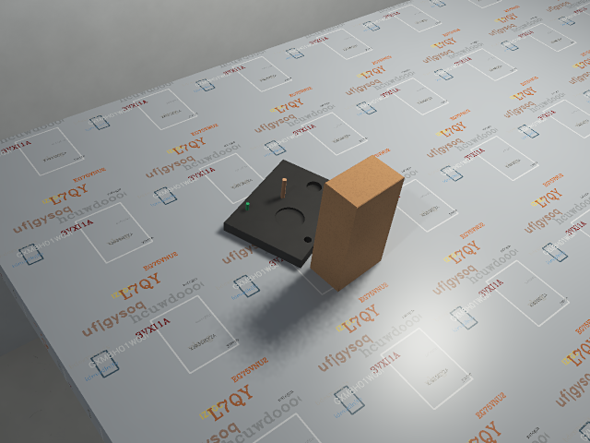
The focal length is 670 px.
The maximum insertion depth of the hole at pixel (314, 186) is 0.6 centimetres.
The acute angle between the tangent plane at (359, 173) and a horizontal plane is 0 deg.
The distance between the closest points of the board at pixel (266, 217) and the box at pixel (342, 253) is 0.9 centimetres.
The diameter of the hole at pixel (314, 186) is 2.1 centimetres.
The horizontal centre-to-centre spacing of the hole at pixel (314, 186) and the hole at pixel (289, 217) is 7.0 centimetres.
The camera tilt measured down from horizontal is 46 deg.
